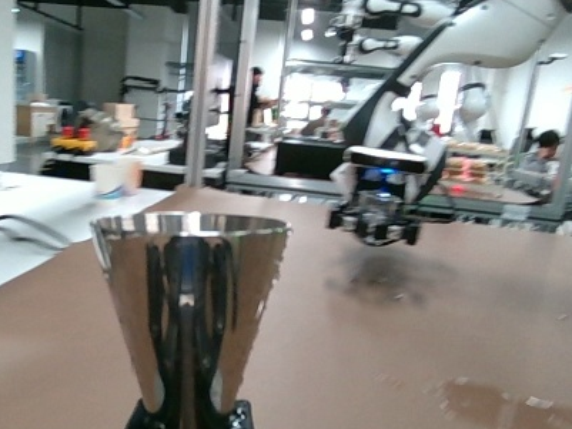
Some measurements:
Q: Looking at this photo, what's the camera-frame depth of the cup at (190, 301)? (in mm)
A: 104 mm
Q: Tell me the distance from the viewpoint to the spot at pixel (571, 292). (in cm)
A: 88.4 cm
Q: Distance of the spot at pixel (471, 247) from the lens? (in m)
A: 1.144 m
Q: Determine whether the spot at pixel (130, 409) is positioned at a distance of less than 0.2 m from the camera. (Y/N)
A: N
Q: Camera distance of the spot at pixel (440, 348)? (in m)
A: 0.588 m
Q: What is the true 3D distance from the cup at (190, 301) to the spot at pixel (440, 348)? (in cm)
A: 53.0 cm
